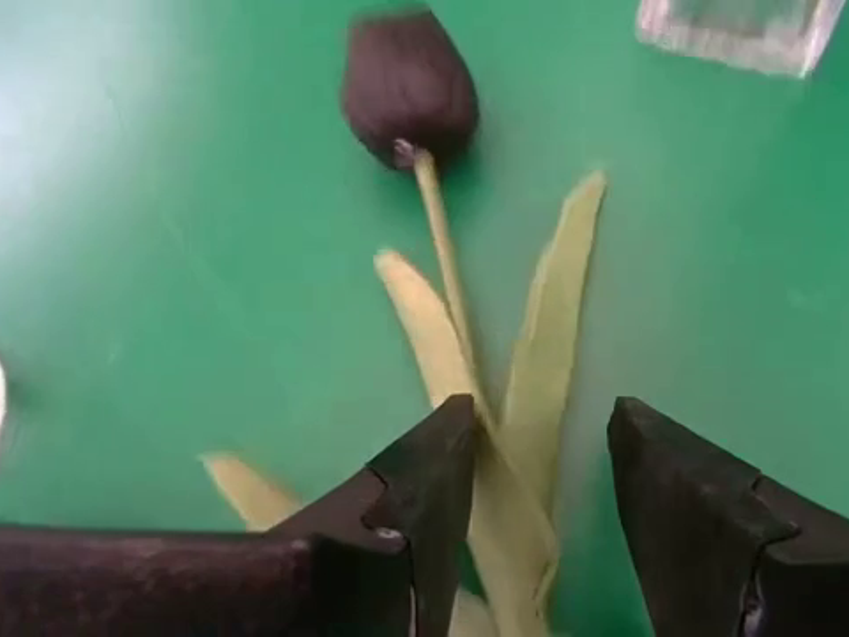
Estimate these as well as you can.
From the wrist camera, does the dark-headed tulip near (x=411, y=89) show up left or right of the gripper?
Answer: left
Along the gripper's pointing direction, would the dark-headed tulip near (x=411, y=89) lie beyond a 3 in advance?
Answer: no
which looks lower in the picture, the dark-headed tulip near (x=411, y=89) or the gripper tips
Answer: the gripper tips
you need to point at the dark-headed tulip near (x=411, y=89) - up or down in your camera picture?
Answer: up
